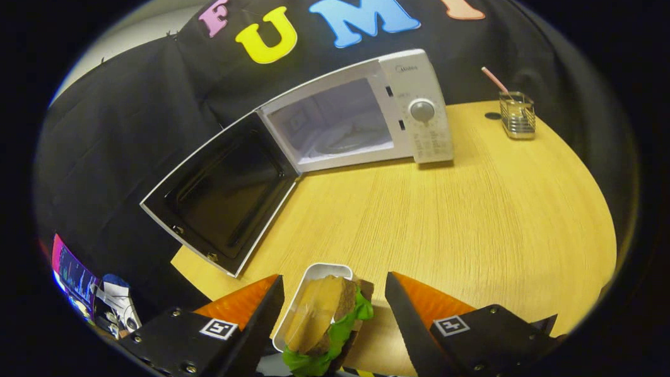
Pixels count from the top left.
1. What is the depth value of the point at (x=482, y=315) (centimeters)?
5.8
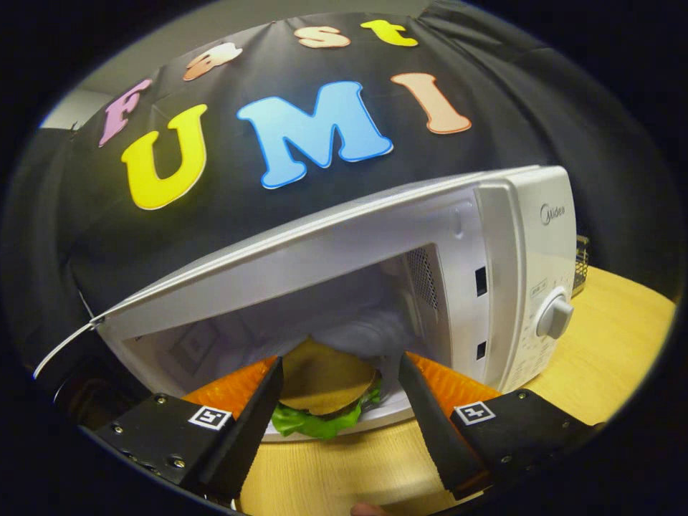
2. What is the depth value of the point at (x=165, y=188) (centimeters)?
45.4
